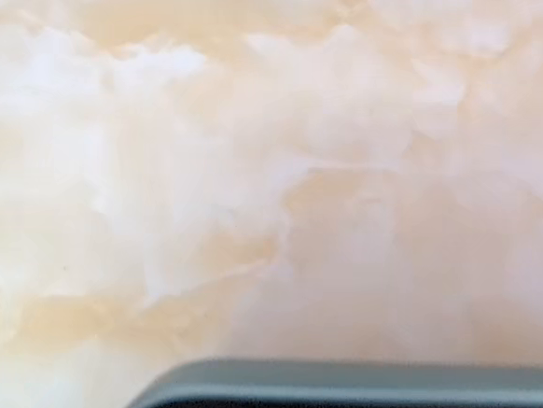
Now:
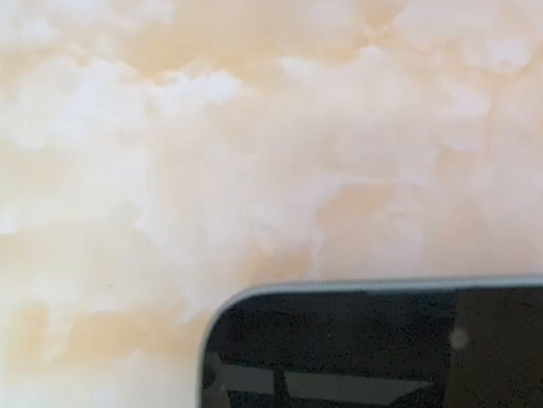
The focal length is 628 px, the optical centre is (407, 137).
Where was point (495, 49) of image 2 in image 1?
[473, 32]
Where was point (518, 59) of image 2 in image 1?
[495, 43]
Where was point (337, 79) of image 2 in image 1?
[308, 59]
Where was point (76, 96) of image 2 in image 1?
[29, 67]
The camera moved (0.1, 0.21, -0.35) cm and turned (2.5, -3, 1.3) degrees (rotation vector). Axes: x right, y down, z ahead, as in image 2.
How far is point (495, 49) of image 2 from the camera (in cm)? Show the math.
Match in image 1: (473, 32)
Lens distortion: small, but non-square pixels can throw off triangulation
Depth by eye ≈ 11.3 cm
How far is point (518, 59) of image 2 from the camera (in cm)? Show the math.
Match in image 1: (495, 43)
Lens distortion: small, but non-square pixels can throw off triangulation
Depth by eye ≈ 11.3 cm
